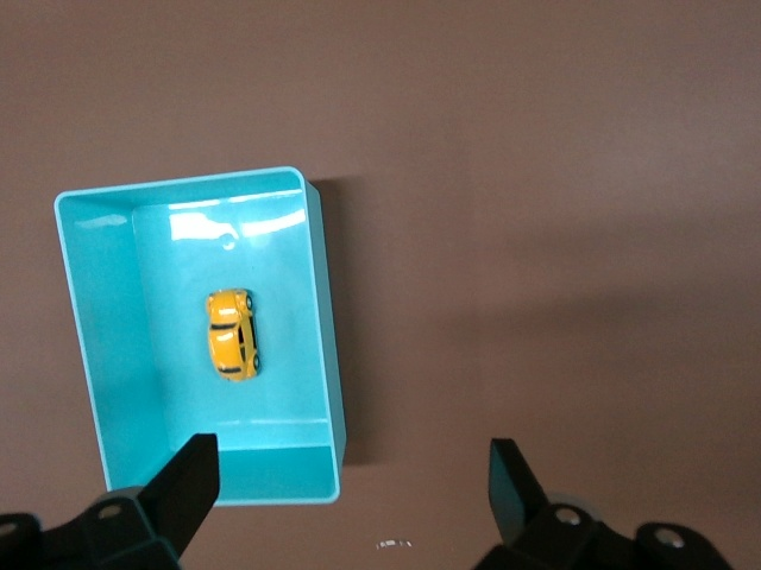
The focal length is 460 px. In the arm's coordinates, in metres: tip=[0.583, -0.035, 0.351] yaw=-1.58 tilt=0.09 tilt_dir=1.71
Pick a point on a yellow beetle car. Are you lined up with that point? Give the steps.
Yellow beetle car: pixel (233, 350)
Spot straight below the gripper: (402, 313)
Error right in the picture ~ -0.182 m
Error up in the picture ~ -0.035 m
Picture right, in the arm's axes = (cos(yaw), sin(yaw)) = (cos(-1.58), sin(-1.58)) = (-0.009, -1.000)
Picture up, in the arm's axes = (-sin(yaw), cos(yaw)) = (1.000, -0.009)
Move = error right * picture right + error up * picture up = -0.182 * (-0.009, -1.000) + (-0.035) * (1.000, -0.009) = (-0.033, 0.182) m
Target = tip + move = (0.583, -0.035) + (-0.033, 0.182) = (0.550, 0.147) m
Distance to move = sqrt((-0.033)**2 + 0.182**2) = 0.185 m
Lined up (within 0.02 m)? 0.185 >= 0.02, so no
